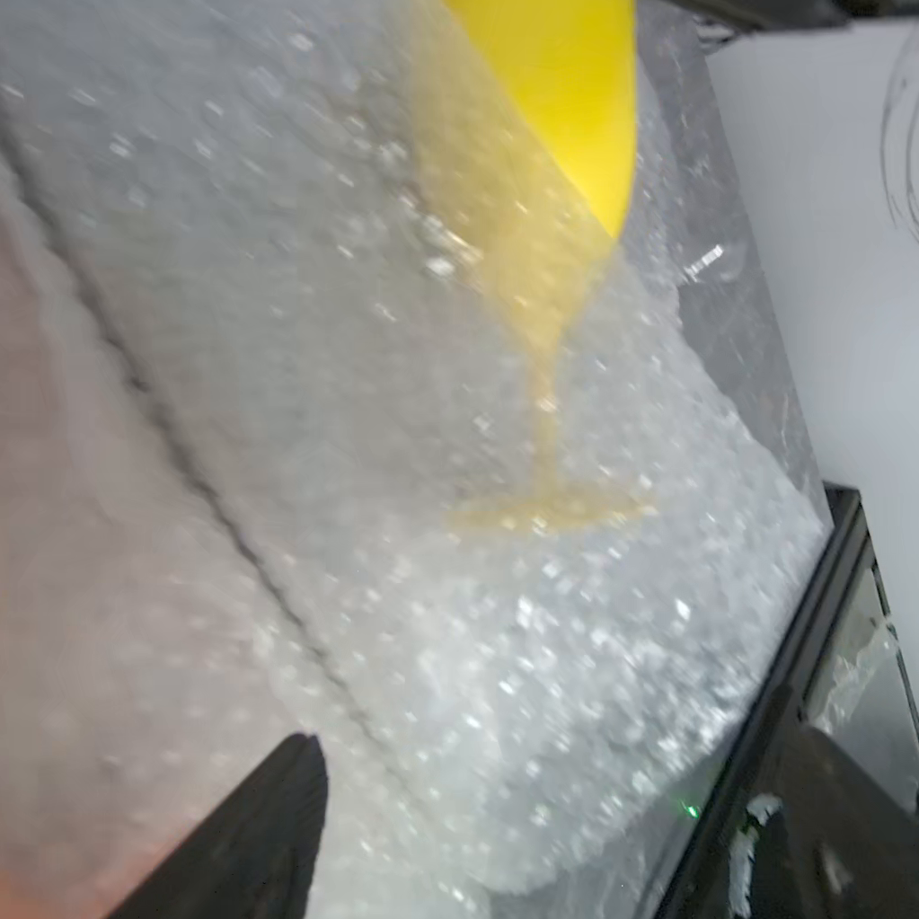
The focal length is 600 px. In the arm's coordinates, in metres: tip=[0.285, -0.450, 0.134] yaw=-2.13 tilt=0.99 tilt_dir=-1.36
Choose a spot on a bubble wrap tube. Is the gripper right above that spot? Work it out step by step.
Bubble wrap tube: pixel (192, 15)
Spot straight below the gripper: (258, 644)
Error right in the image ≈ -0.030 m
Error up in the image ≈ 0.163 m
Image right, in the arm's axes = (cos(yaw), sin(yaw)) = (cos(-2.13), sin(-2.13)) = (-0.531, -0.848)
Image up, in the arm's axes = (-sin(yaw), cos(yaw)) = (0.848, -0.531)
Move = error right × image right + error up × image up = -0.030 × (-0.531, -0.848) + 0.163 × (0.848, -0.531) = (0.154, -0.061) m
Goal = tip + move = (0.285, -0.450) + (0.154, -0.061) = (0.439, -0.511) m
Length of the move = √(0.154² + (-0.061)²) = 0.166 m
Lined up (within 0.02 m)? 0.166 ≥ 0.02, so no
